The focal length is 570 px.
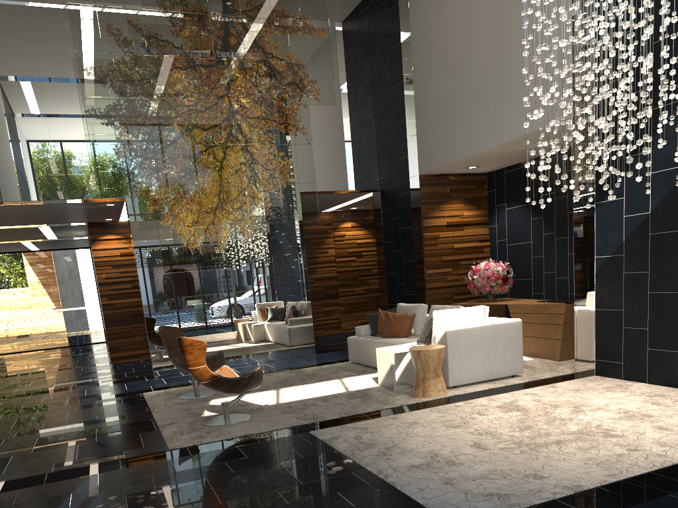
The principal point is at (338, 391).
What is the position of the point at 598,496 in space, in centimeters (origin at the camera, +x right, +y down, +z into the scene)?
(147, 60, 325)

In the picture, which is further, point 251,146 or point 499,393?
point 251,146

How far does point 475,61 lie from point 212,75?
11.9 feet

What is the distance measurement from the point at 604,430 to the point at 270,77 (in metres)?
7.01

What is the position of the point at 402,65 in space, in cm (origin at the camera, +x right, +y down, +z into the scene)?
(99, -513, 897)

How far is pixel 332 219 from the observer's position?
1305 cm

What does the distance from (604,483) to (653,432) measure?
3.83ft

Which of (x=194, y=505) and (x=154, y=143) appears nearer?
(x=194, y=505)

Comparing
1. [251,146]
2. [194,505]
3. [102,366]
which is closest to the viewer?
[194,505]

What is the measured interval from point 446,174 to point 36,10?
6.32m

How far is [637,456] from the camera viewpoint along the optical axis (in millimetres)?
3800

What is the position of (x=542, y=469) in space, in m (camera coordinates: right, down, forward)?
(1.32, 0.51, 3.72)

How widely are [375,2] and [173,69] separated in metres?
3.83

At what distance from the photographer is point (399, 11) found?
8805 millimetres

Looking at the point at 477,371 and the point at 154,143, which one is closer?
the point at 477,371

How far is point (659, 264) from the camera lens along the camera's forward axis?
5.45 metres

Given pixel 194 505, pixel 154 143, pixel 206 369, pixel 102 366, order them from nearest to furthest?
pixel 194 505
pixel 206 369
pixel 154 143
pixel 102 366

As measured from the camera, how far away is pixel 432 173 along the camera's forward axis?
9043 mm

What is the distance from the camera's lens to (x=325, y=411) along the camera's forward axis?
19.2ft

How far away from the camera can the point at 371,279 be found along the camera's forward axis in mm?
13658

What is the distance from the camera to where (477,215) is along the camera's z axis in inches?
375

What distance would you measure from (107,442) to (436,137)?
6.34 meters

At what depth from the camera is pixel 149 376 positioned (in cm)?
944
